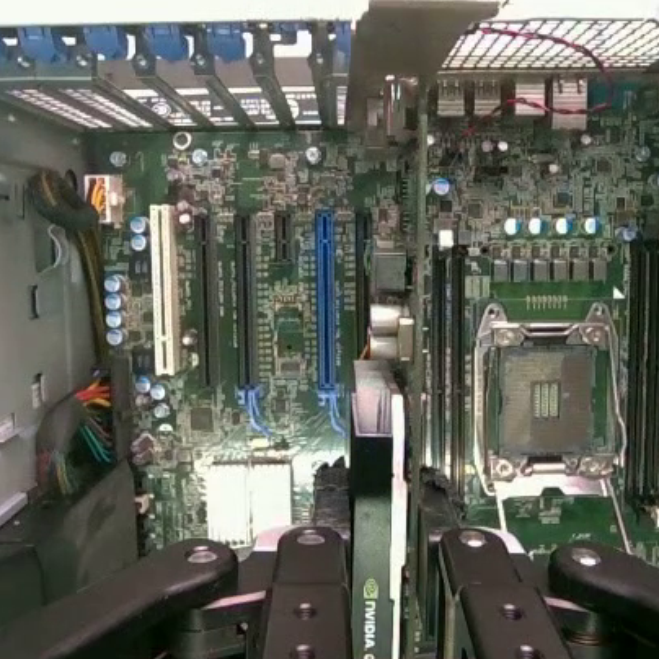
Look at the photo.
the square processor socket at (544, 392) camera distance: 33.9 cm.
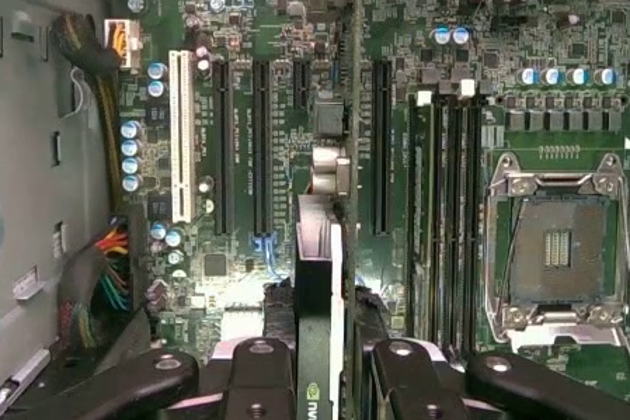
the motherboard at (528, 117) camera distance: 28.4 cm.
